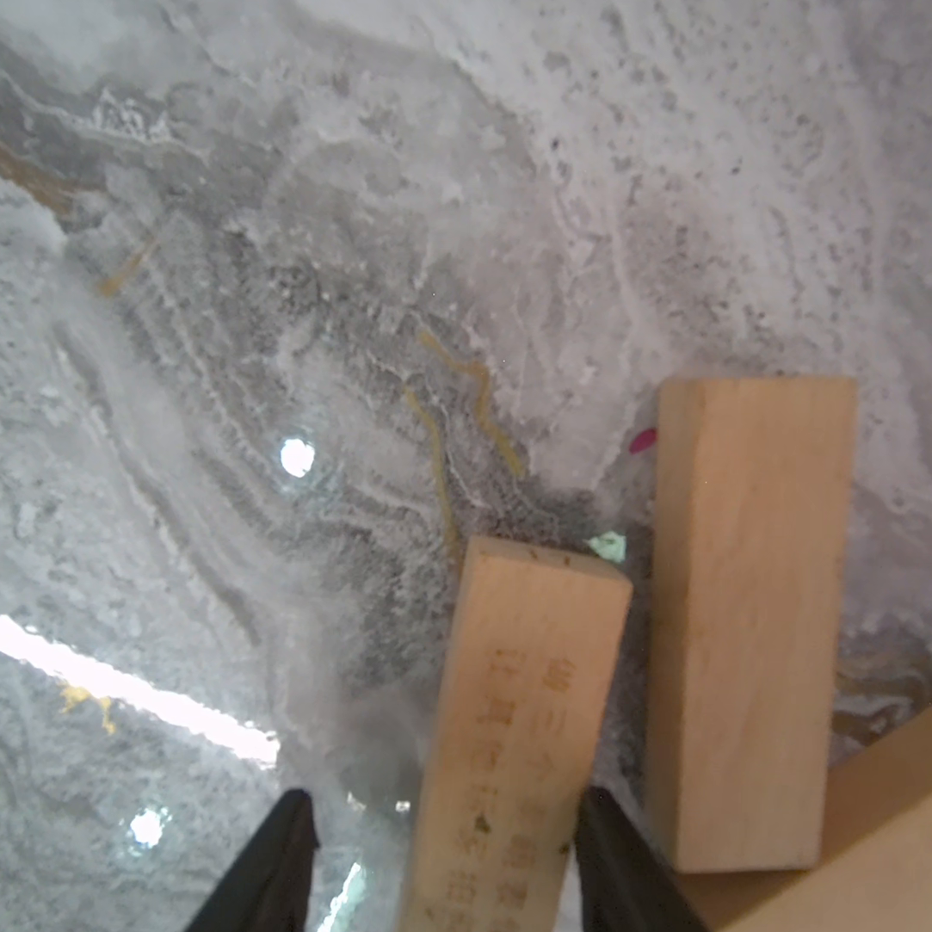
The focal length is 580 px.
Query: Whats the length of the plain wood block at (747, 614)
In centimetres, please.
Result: 7.4 cm
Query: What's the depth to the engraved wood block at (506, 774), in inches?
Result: 3.6 in
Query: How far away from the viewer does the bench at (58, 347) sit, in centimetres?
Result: 9.5 cm
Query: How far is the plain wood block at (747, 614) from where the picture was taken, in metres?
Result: 0.090 m
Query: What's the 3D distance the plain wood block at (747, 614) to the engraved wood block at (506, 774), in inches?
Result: 1.7 in
